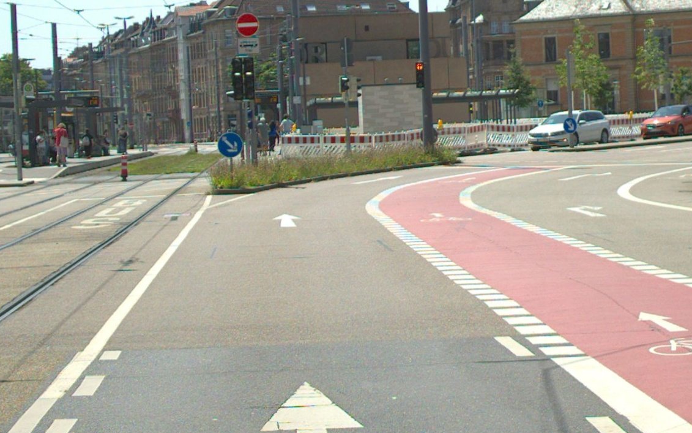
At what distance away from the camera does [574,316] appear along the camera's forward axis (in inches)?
624

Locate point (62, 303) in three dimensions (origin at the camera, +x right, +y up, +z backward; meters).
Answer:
(-2.51, -0.76, -18.72)

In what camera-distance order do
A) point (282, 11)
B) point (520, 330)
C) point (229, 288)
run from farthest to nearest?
point (282, 11) → point (229, 288) → point (520, 330)

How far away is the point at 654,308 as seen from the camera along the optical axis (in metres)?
16.0

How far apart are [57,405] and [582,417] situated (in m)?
2.97

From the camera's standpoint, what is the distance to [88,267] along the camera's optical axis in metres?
23.4

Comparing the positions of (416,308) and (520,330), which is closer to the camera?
(520,330)

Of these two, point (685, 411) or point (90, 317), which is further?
point (90, 317)

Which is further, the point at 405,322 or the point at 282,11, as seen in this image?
the point at 282,11

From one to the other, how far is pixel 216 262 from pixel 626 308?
27.4 feet

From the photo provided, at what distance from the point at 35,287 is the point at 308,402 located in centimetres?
992

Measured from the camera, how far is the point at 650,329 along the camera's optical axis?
48.2 ft

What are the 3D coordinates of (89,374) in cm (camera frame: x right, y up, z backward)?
(-158, -97, -1304)

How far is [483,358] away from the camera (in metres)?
13.3

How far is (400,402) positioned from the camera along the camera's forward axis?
11.3 metres

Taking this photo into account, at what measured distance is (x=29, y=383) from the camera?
12.7 m

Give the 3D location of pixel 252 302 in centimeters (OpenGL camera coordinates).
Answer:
(-81, -75, -1836)

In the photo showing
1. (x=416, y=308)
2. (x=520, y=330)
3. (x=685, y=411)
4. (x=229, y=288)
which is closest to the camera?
(x=685, y=411)

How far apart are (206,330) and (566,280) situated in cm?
462

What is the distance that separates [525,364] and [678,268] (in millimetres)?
7885

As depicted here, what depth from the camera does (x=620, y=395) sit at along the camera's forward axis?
1127cm

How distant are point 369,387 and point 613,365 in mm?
1606

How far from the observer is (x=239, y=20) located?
53.3 meters
